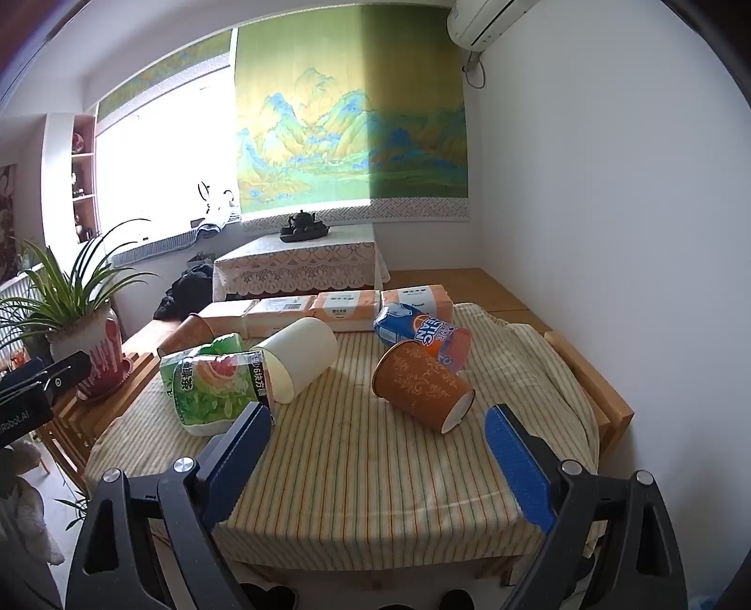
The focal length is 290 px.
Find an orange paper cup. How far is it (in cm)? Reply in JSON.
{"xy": [408, 377], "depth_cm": 26.6}
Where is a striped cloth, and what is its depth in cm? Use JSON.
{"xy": [350, 485], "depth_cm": 21.7}
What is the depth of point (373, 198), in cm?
165.2
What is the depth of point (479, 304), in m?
1.325
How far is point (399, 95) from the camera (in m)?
1.343
